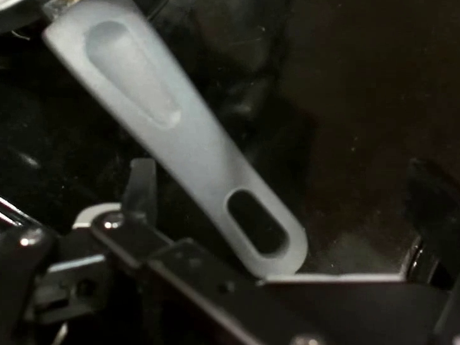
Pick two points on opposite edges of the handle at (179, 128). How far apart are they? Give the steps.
Real size ≈ 15.3 cm
Opposite edges: (74, 4), (298, 268)
Size in pixels = √((298 − 74)² + (268 − 4)²) = 346 px
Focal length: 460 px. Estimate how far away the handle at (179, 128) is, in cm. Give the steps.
Distance from the camera = focal length × real size / size in pixels = 460 × 15.3 / 346 = 20.3 cm
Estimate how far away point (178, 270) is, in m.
0.09
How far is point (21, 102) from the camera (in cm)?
27.5
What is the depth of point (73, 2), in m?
0.20
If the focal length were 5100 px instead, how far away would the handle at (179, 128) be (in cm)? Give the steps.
Distance from the camera = focal length × real size / size in pixels = 5100 × 15.3 / 346 = 225.5 cm
